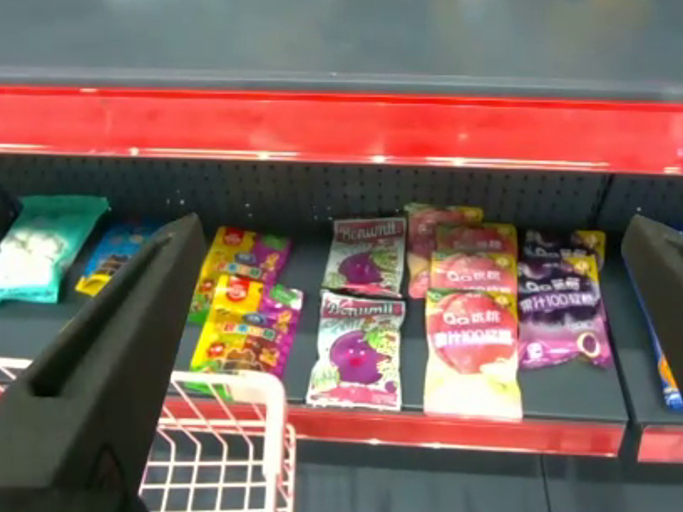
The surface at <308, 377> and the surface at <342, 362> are 4.4 cm apart.
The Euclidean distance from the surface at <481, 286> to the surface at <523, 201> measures 15.8 cm.
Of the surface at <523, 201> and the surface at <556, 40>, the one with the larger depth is the surface at <523, 201>.
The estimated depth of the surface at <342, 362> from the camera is 64.5 cm.
